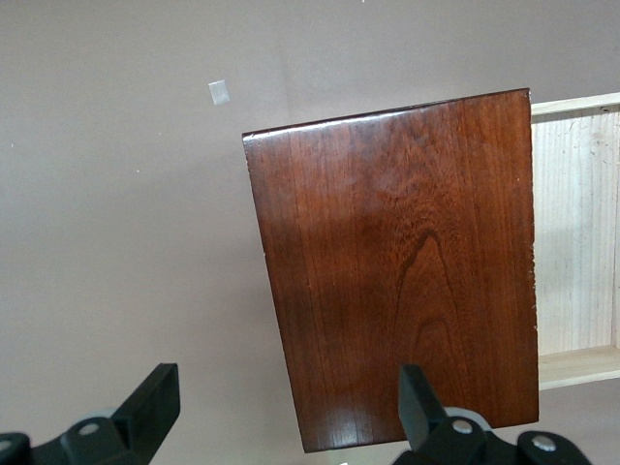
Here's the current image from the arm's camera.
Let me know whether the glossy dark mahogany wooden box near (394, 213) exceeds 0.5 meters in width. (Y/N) N
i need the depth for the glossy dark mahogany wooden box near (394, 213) Depth: 349 millimeters.
